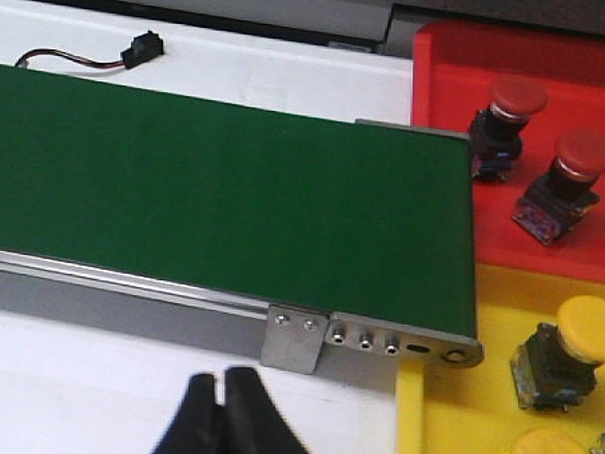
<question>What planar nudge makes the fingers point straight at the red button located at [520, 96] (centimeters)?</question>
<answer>right 19.8, up 0.6</answer>
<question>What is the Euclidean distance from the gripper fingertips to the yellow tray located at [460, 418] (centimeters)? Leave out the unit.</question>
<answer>31.7</answer>
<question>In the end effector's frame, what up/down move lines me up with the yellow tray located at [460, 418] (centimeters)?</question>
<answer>down 16.4</answer>
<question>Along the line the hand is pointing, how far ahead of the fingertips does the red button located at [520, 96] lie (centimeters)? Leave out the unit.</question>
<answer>35.6</answer>
